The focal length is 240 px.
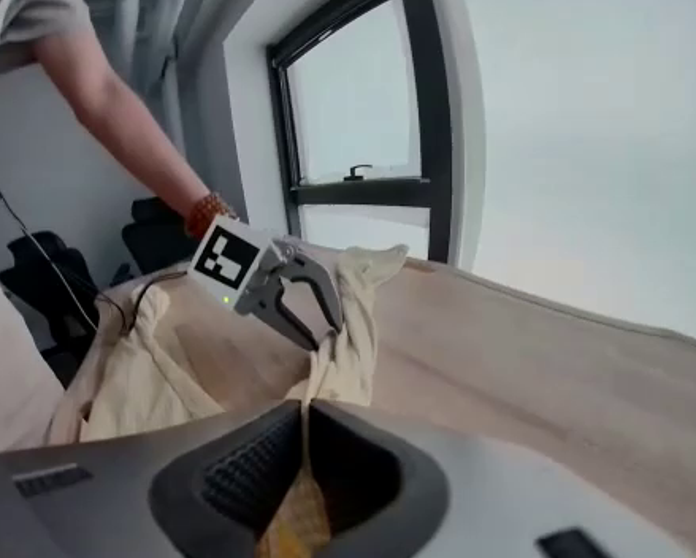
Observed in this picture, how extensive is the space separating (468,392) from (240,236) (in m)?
0.29

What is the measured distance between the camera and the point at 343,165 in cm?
112.4

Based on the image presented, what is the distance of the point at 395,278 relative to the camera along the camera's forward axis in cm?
53.6

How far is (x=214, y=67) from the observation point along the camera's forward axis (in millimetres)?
967

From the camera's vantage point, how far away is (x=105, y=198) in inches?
45.21

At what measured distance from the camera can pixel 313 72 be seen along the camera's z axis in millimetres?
994

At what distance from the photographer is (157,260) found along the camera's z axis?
42.53 inches

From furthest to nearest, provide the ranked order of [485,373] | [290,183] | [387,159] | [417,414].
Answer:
[290,183], [387,159], [485,373], [417,414]

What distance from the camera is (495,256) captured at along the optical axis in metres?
0.79

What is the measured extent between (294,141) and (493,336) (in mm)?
1350

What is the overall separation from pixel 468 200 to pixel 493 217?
10.4cm

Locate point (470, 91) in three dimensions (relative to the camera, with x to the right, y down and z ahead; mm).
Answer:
(420, -602, 637)

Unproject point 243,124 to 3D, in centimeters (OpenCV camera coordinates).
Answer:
(-52.7, -83.4, 105.4)

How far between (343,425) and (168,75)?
2.22 meters

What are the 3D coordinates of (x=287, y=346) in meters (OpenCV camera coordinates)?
(-0.086, 0.100, 0.332)

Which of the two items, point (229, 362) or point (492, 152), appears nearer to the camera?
point (229, 362)

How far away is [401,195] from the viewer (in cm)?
89.3

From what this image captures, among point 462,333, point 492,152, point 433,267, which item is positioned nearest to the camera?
point 462,333

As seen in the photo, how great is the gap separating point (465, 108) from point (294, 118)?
0.93 m

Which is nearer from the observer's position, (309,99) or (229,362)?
(229,362)

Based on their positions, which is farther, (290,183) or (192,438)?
(290,183)

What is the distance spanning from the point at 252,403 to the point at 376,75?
45.83 inches

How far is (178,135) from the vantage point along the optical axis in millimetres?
1279
